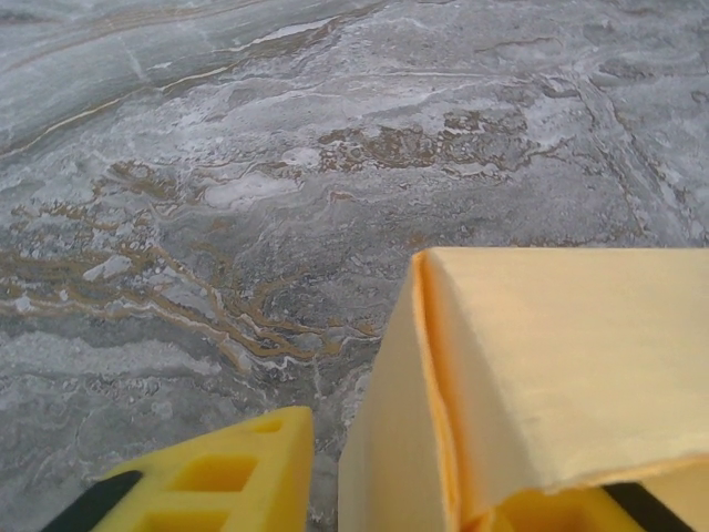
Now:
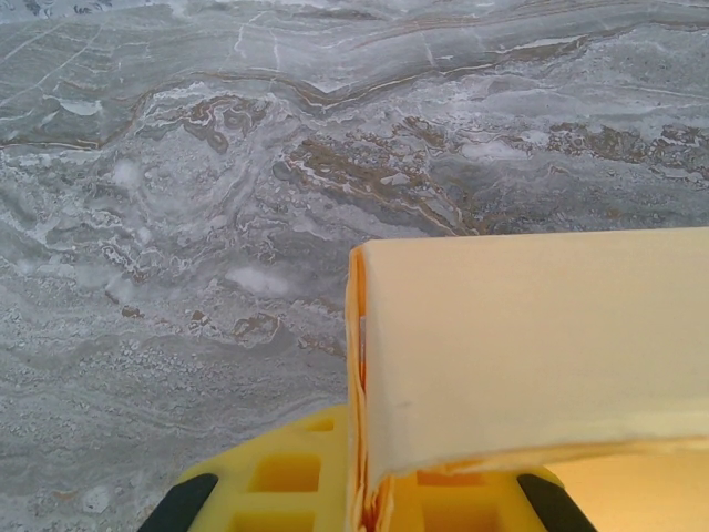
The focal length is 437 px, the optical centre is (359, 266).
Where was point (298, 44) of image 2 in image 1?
out of view
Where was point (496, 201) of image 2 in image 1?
[268, 261]
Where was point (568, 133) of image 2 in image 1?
[342, 143]
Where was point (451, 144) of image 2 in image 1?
[188, 192]
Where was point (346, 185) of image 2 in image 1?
[21, 300]
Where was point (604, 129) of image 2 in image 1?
[382, 129]
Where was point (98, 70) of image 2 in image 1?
out of view
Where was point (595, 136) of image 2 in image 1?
[374, 141]
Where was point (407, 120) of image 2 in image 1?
[114, 168]
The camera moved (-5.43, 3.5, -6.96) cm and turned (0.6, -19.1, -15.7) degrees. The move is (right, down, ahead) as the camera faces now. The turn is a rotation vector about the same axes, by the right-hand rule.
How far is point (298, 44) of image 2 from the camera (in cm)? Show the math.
Match in image 1: out of view, so can't triangulate
Depth ~ 30.9 cm
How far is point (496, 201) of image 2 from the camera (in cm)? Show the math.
Match in image 1: (268, 261)
Lens distortion: small
Corrected for the turn = (268, 261) rotated by (-0.6, 19.1, 15.7) degrees = (418, 261)
Shift in x = 418 - 496 = -78 px
Pixels from centre = 418 - 359 = 59 px
Depth = (focal length * move right - pixels from centre * move ahead) / shift = (437 * (-5.43) - 59 * (-6.96)) / (-78) = (-2372.91 - (-410.64)) / (-78) = -1962.27 / (-78) = 25.2 cm
